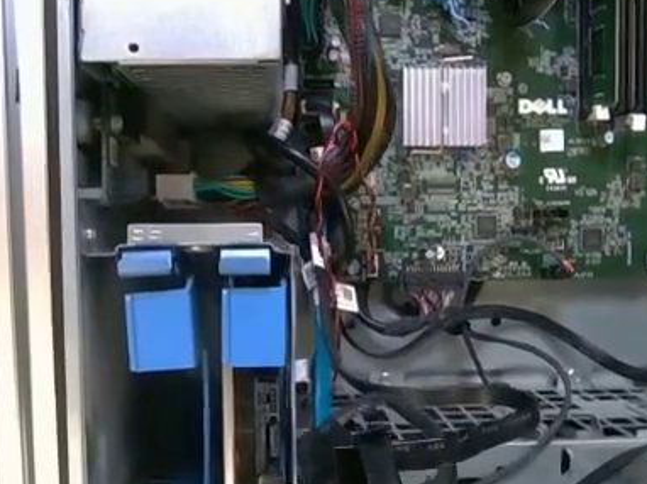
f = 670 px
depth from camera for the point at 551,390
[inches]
approx. 14.8 inches
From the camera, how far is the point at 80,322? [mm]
approx. 209 millimeters
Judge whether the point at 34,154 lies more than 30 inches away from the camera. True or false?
false
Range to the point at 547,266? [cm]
approx. 36.4 centimeters
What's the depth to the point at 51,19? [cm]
approx. 20.0 centimeters
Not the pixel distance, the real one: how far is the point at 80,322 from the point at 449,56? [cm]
approx. 23.9 centimeters
